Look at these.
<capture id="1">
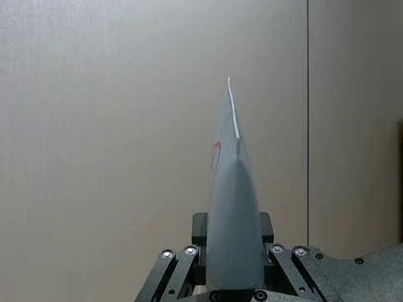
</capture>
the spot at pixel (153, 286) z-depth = 14.5 centimeters
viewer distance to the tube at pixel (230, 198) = 14.1 centimeters
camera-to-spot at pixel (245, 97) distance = 55.4 centimeters
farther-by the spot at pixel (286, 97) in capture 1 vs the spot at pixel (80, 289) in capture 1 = 23.8 centimeters
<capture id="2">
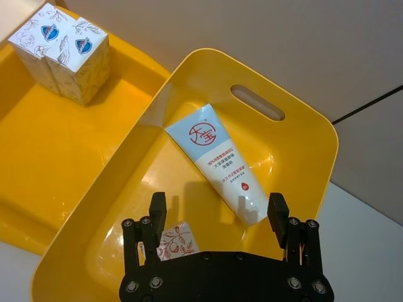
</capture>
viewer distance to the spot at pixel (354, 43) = 19.9 centimeters
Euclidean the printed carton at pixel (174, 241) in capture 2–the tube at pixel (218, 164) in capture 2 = 11.9 centimeters
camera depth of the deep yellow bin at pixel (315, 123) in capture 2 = 30.1 centimeters
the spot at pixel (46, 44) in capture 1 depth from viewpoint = 37.5 centimeters
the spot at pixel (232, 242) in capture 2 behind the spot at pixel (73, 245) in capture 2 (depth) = 10.4 centimeters
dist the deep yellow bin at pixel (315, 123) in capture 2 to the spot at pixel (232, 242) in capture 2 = 19.6 centimeters
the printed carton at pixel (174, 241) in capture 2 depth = 32.6 centimeters
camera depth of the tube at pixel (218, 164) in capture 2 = 34.4 centimeters
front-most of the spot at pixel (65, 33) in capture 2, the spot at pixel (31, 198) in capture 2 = the spot at pixel (65, 33) in capture 2
